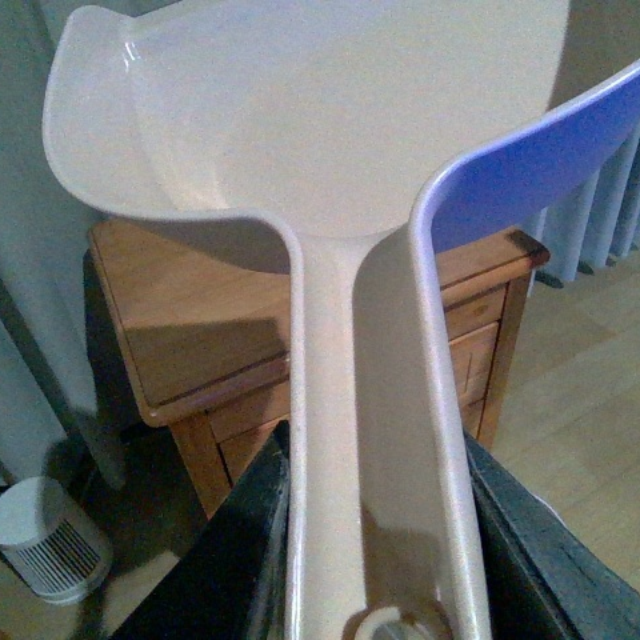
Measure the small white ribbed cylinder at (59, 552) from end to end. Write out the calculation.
Actual size: about 20.6 cm
Endpoints: (6, 490), (92, 590)
Size in pixels = sqrt((92 - 6)^2 + (590 - 490)^2) = 132 px
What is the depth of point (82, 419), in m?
0.830
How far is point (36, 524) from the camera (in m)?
0.749
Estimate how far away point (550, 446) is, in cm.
98.2
